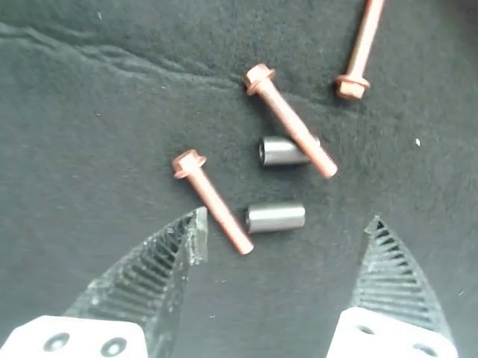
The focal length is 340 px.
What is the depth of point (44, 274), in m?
0.208
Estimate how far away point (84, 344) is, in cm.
7.0
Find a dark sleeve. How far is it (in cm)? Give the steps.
Position in the image: (275, 218)
Edges: (246, 220), (305, 214)
Apparent span = sqrt((305 - 246)^2 + (220 - 214)^2) = 59 px
Actual span: about 3.6 cm
Distance = focal length * actual span / apparent span = 340 * 3.6 / 59 = 20.7 cm
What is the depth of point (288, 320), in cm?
23.1
